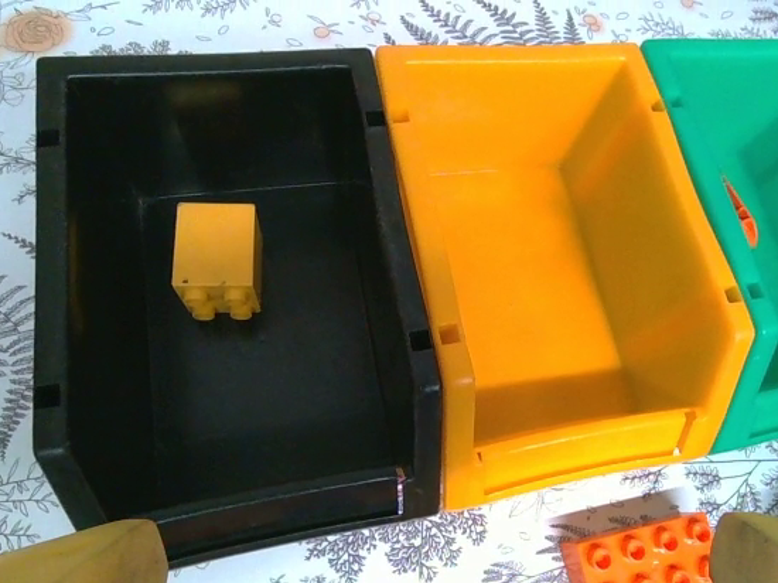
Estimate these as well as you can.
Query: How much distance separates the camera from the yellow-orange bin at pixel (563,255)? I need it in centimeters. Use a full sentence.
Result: The estimated depth of the yellow-orange bin at pixel (563,255) from the camera is 29.0 cm.
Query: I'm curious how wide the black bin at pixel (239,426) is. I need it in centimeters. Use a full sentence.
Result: The real-world width of the black bin at pixel (239,426) is close to 12.0 cm.
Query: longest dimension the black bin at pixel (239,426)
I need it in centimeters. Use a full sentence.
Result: Judging from the image, the black bin at pixel (239,426) is about 18.3 cm long.
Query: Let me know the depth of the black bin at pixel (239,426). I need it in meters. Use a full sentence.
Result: The range from the camera to the black bin at pixel (239,426) is 0.237 m.
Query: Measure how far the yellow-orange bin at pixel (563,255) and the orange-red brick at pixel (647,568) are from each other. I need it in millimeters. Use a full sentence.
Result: The 3D distance between the yellow-orange bin at pixel (563,255) and the orange-red brick at pixel (647,568) comes to 154 mm.
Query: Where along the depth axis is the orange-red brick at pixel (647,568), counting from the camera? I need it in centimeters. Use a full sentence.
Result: Looking through the camera, the orange-red brick at pixel (647,568) is about 23.0 cm away.
